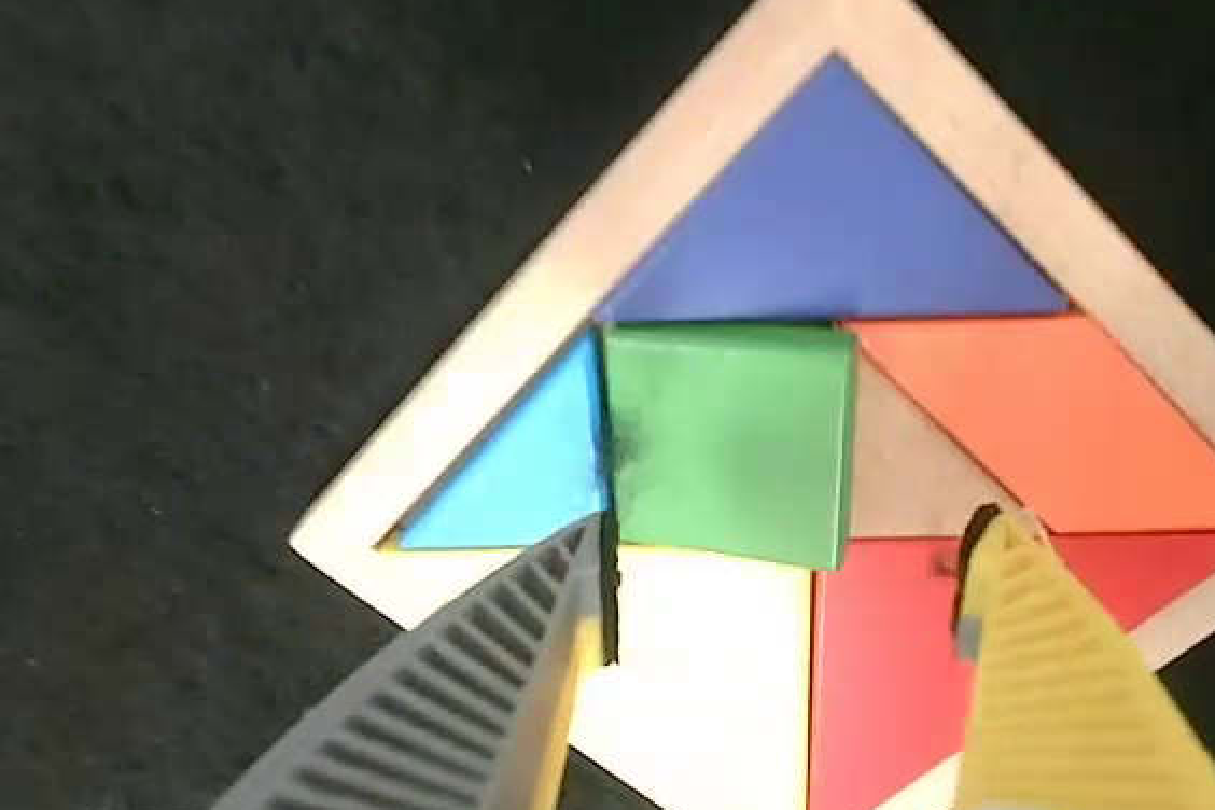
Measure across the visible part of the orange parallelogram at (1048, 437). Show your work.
Actual size ≈ 2.5 cm
Opposite edges: (1008, 488), (1120, 349)
Size in the image = √((1120 - 1008)² + (488 - 349)²) = 179 px
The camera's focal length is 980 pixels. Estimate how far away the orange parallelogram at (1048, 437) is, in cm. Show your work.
Distance = focal length × actual size / size in the image = 980 × 2.5 / 179 = 13.7 cm
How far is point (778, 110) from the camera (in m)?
0.127
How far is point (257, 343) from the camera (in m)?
0.149
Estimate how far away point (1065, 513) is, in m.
0.147
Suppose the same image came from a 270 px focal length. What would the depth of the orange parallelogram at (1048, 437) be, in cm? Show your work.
Distance = focal length × actual size / size in the image = 270 × 2.5 / 179 = 3.8 cm
